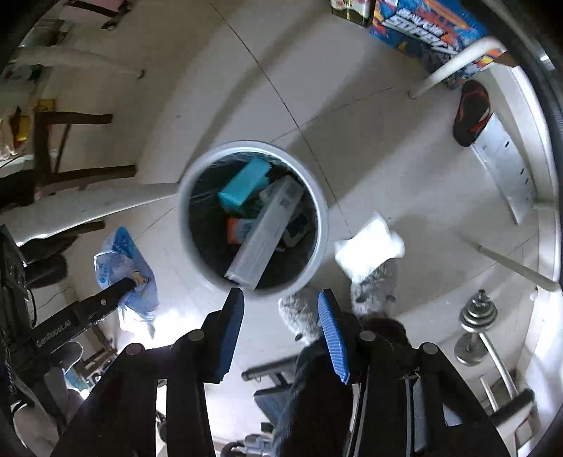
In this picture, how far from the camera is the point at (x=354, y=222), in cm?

51.6 cm

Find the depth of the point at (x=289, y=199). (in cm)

37.5 cm

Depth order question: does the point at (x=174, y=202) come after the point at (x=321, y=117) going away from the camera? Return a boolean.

true

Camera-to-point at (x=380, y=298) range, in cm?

45.9 cm

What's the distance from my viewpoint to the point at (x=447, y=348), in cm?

52.5 cm

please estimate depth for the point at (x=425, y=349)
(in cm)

6.2 cm

